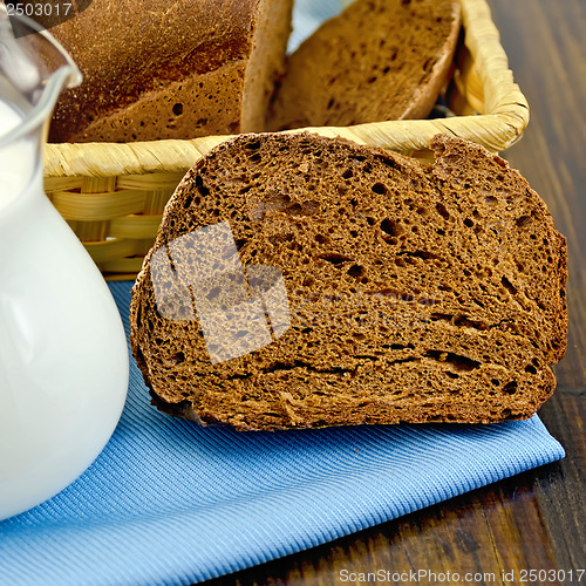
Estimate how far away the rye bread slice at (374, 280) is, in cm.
45.1
